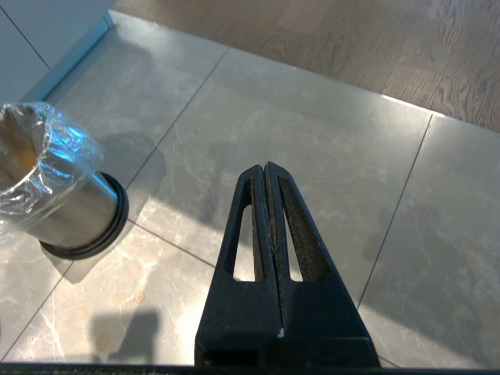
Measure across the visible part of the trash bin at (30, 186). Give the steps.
Actual size ≈ 22.5 cm
Opposite edges: (26, 232), (38, 103)
Apparent size = √((38 − 26)² + (232 − 103)²) = 130 px
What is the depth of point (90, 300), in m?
0.72
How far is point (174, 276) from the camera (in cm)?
72.3
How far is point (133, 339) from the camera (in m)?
0.68
